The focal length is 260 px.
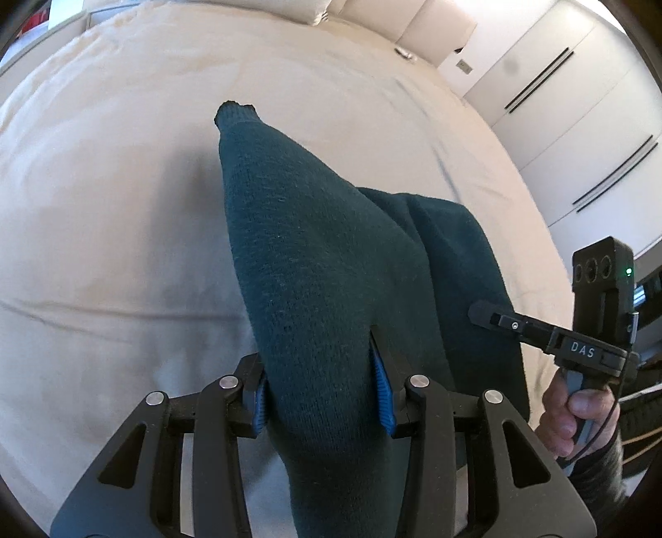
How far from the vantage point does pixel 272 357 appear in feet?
0.283

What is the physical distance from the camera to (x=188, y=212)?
17.5 centimetres

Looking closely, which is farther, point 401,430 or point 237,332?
point 237,332

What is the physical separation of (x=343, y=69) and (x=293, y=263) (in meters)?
0.581

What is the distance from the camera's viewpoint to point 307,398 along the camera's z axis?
0.081 metres

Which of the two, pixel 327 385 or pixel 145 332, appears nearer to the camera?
pixel 327 385

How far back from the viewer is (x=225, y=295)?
0.539ft

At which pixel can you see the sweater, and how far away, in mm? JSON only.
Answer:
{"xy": [315, 265], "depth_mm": 100}

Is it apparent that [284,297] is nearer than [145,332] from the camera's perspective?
Yes

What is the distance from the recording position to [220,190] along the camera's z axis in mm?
195

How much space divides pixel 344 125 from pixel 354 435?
0.365 meters

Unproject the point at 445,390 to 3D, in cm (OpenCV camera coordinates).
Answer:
(3.9, 3.8, 6.9)

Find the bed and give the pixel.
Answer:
(104, 207)

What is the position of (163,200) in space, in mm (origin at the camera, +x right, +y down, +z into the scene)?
(-126, -55, 168)

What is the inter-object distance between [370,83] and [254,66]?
11.40 inches

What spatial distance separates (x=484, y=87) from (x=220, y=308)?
291.6 cm

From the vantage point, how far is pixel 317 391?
0.082 metres

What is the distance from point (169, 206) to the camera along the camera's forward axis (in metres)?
0.169

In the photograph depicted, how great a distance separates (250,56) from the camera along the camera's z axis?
32.5cm
